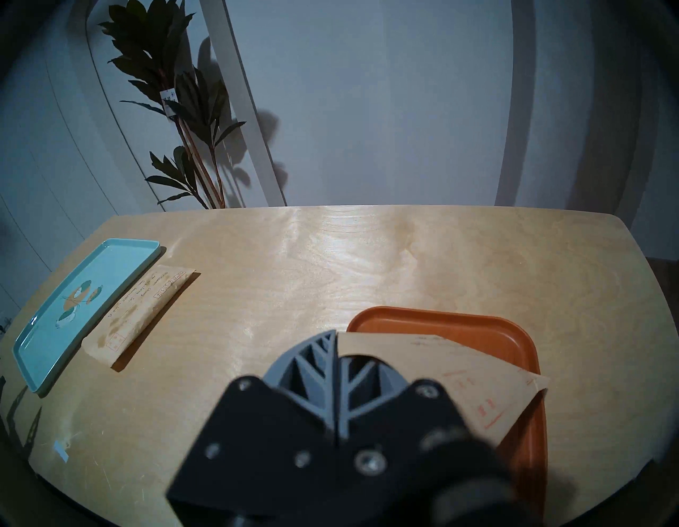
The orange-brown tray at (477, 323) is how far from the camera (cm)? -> roughly 23.5 cm
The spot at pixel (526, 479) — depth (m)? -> roughly 0.138 m
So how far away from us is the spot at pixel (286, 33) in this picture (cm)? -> roughly 111.2 cm
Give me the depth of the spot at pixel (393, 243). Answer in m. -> roughly 0.354 m
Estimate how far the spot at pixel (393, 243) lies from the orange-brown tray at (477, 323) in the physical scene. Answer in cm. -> roughly 15.5 cm
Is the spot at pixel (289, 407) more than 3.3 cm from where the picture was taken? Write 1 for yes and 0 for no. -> 1
